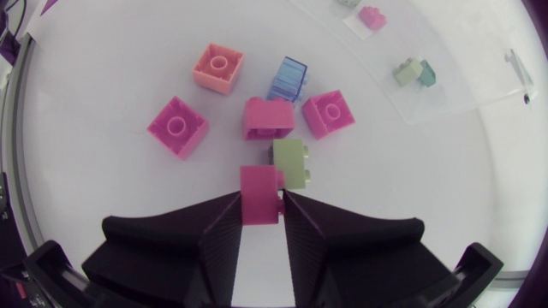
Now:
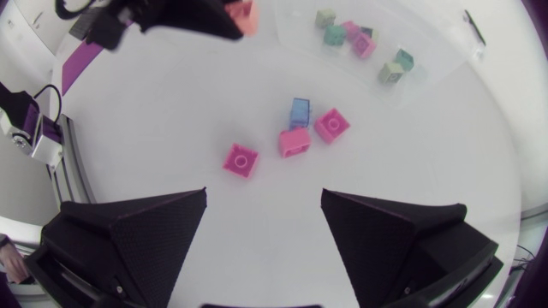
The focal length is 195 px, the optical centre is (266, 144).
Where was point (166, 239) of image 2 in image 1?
on the gripper
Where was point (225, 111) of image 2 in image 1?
[184, 52]
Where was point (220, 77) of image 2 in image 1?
[196, 11]
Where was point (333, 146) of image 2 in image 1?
[323, 143]
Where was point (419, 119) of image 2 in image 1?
[426, 143]
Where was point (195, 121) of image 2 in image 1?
[142, 56]
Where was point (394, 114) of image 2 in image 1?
[403, 127]
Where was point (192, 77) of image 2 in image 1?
[163, 5]
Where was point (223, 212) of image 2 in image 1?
[137, 196]
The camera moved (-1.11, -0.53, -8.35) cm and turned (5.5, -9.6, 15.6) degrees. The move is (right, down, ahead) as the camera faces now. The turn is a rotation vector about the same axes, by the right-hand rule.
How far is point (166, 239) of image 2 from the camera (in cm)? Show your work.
Same point in image 1: it moves with the camera, so can't triangulate
Depth ≈ 6.2 cm
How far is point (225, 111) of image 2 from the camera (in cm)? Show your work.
Same point in image 1: (184, 52)
Lens distortion: too large to triangulate
Depth ≈ 25.4 cm
